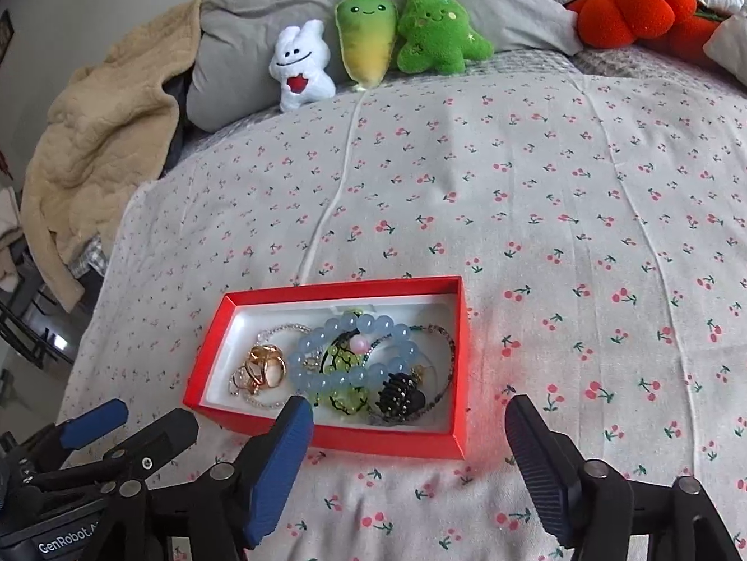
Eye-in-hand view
Quick check: the dark charm at (400, 398) wider than 1.2 cm? Write 1 for yes and 0 for no.
1

Out of the dark charm at (400, 398) and the bedspread at (666, 279), which is closer in?
The dark charm

Please estimate how far the dark charm at (400, 398) lies from the bedspread at (666, 279).
Roughly 21.0 cm

